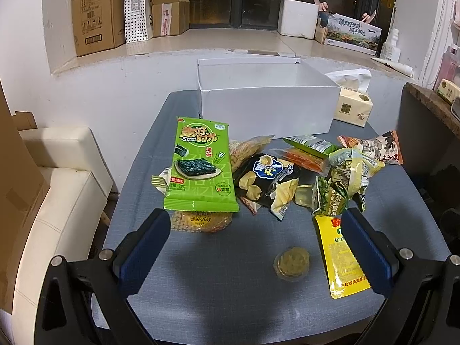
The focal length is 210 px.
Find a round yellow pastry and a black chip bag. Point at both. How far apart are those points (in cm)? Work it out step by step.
Round yellow pastry: pixel (200, 221), depth ~ 24.7 cm
Black chip bag: pixel (267, 179), depth ~ 26.4 cm
Gap in the image plane ~ 10.1 cm
Depth gap = 26.4 - 24.7 = 1.7 cm
Total distance = sqrt(gap in the image plane**2 + depth gap**2) = sqrt(10.1**2 + 1.7**2) = 10.2 cm
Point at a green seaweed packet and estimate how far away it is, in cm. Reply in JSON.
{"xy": [200, 165], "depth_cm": 23.2}
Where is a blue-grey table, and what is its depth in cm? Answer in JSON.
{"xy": [210, 279], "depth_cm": 20.8}
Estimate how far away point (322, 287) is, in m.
0.207
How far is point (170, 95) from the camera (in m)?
0.563
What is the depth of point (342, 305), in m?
0.185
